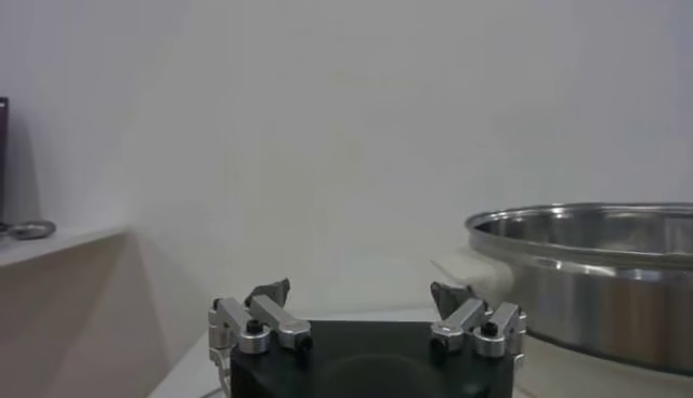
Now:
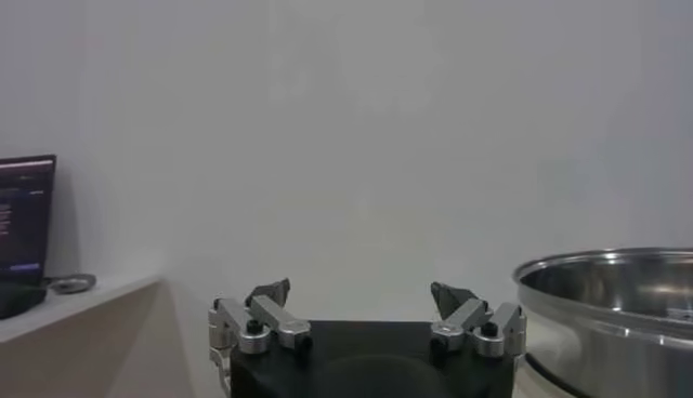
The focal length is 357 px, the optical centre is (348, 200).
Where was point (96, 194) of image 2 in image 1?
[56, 141]
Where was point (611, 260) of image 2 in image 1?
[558, 214]
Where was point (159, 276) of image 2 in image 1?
[125, 226]
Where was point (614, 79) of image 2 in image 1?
[583, 43]
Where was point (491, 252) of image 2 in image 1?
[454, 210]
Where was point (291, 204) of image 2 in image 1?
[260, 158]
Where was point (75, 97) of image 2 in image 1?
[26, 36]
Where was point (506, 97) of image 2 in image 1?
[477, 57]
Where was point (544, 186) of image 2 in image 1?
[508, 147]
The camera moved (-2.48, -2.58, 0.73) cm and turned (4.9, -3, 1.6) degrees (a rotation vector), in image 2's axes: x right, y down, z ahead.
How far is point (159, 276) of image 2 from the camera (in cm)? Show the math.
Match in image 1: (125, 226)
Lens distortion: small
With the camera's turn undone = (125, 226) rotated by (-4.9, 3, -1.6) degrees = (149, 262)
Parallax in y = 262 - 276 = -14 px
Pixels from centre = 262 - 200 = 62 px
Depth = (focal length × move down - pixels from centre × move ahead) / parallax = (357 × (-2.58) - 62 × 0.73) / (-14) = (-921.06 - 45.26) / (-14) = -966.32 / (-14) = 69.0 cm
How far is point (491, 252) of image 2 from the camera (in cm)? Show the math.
Match in image 1: (454, 210)
Lens distortion: small
With the camera's turn undone = (454, 210) rotated by (-4.9, 3, -1.6) degrees = (476, 238)
Parallax in x = 476 - 491 = -15 px
Pixels from centre = 476 - 348 = 128 px
Depth = (focal length × move right - pixels from centre × move ahead) / parallax = (357 × (-2.48) - 128 × 0.73) / (-15) = (-885.36 - 93.44) / (-15) = -978.8 / (-15) = 65.3 cm
